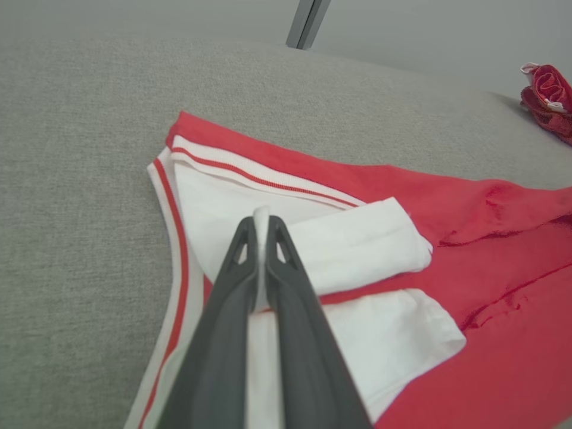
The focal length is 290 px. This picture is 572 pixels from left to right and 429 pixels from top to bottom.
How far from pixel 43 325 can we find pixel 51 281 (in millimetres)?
19

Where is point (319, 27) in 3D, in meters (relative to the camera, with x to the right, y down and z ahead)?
(0.072, -0.408, 0.620)

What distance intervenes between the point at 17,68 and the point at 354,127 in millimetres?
266

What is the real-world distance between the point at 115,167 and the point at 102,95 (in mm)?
72

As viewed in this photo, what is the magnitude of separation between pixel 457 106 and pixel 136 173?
0.385 metres

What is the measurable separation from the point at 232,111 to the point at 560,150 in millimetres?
464

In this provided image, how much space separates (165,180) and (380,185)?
145 millimetres

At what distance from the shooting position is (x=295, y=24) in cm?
59.9

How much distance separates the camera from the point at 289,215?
169 mm

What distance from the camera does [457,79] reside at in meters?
0.824

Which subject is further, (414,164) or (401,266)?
(414,164)

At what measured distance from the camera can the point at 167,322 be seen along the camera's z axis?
0.129m

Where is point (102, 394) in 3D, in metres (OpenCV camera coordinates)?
(-0.072, 0.071, 0.110)

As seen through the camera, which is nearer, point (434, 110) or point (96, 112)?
point (96, 112)

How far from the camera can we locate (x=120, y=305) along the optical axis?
127mm

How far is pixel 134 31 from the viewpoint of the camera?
0.266 m

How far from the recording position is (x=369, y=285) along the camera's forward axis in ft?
0.544

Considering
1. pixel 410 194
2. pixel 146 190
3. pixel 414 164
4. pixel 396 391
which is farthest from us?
pixel 414 164

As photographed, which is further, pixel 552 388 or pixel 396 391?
pixel 552 388

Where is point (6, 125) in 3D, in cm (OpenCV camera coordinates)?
(-16.7, -5.3, 15.8)

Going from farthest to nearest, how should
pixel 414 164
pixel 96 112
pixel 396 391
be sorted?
pixel 414 164
pixel 96 112
pixel 396 391

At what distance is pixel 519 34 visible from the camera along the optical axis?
743mm

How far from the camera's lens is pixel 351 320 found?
0.469 ft
